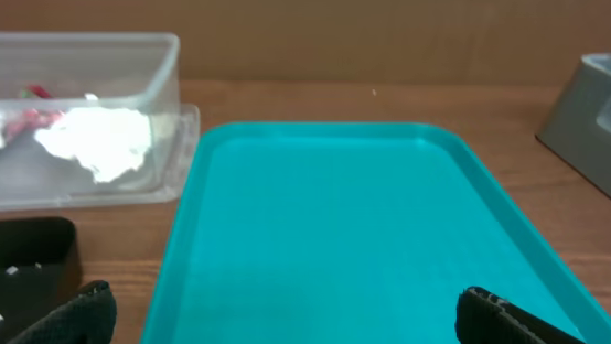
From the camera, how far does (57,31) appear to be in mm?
534

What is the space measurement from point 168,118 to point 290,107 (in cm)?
19.2

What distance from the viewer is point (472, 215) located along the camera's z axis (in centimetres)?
34.1

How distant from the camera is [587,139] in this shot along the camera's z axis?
405mm

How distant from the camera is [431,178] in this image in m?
0.386

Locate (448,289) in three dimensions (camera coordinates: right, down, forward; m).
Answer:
(0.106, 0.088, 0.271)

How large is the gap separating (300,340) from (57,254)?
0.194 m

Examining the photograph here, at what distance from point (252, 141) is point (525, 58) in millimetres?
483

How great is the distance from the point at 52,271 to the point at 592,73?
1.816 feet

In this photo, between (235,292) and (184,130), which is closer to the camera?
(235,292)

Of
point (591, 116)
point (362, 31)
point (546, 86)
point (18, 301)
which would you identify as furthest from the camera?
point (546, 86)

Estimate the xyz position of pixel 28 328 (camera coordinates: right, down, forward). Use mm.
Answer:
(-51, 29, 63)

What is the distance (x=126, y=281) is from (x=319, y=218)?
0.165 metres

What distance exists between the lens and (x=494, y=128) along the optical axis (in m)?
0.491

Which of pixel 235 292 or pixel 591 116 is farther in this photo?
pixel 591 116

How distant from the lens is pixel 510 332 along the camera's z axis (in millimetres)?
76

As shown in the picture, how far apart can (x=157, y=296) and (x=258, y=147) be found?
0.219 m

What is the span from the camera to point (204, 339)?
228mm

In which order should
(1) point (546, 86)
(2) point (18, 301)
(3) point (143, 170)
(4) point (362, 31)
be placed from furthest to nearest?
(1) point (546, 86) > (4) point (362, 31) > (3) point (143, 170) > (2) point (18, 301)

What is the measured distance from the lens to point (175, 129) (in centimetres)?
41.2

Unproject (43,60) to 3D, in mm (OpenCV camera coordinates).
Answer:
(-309, -132, 405)

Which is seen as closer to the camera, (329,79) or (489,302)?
(489,302)

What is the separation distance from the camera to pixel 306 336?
233 millimetres
